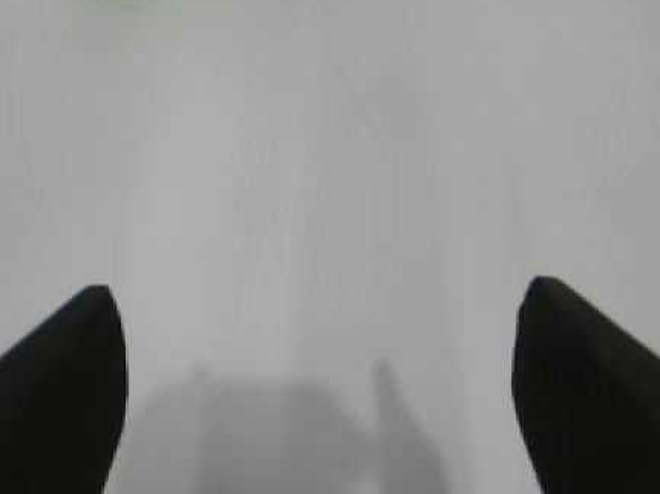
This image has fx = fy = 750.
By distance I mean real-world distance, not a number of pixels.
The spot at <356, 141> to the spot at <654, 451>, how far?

0.275m

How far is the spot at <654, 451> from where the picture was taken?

0.078m

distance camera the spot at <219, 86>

0.359m

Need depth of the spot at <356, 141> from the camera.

0.344m

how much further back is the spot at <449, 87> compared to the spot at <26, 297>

0.054m

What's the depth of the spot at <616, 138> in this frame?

0.346m

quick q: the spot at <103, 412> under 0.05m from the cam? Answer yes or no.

No

